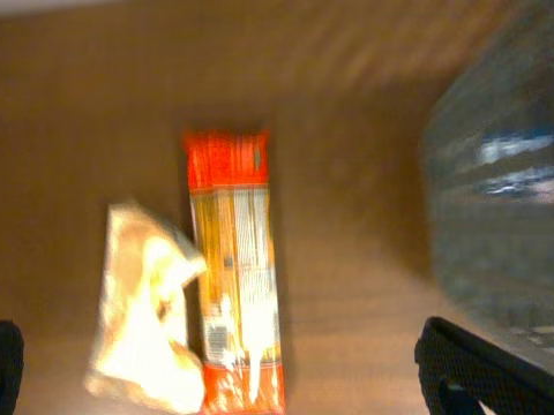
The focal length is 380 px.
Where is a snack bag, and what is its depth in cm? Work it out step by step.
Pixel: (226, 156)
Opposite edges: (201, 275), (273, 270)
Size in pixels = √((273 - 201)² + (275 - 270)²) = 72 px
Physical size ≈ 7.8 cm
Depth = focal length · physical size / size in pixels = 380 · 7.8 / 72 = 41.2 cm
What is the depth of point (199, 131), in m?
0.443
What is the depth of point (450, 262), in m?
0.388
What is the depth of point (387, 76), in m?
0.420
